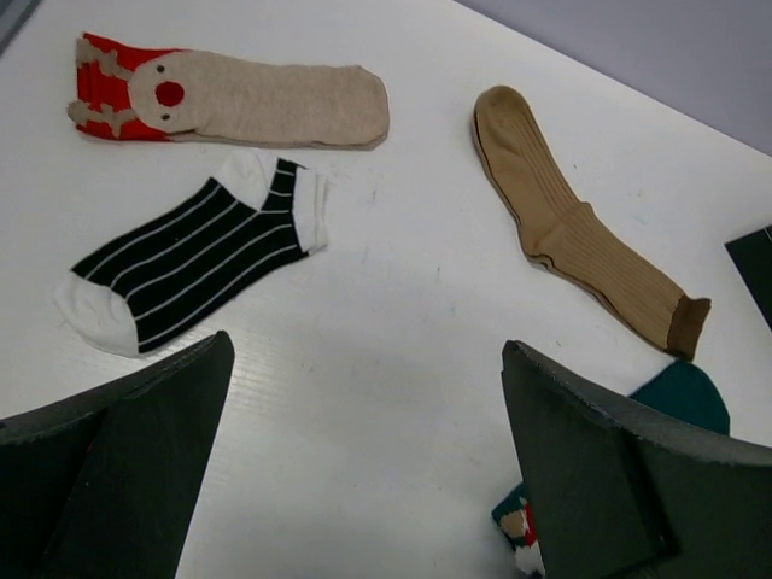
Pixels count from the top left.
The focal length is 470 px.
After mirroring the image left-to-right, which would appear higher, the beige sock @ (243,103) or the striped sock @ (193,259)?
The beige sock
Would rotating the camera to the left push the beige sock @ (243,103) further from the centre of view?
No
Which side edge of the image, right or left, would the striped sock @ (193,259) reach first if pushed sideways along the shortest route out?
Left
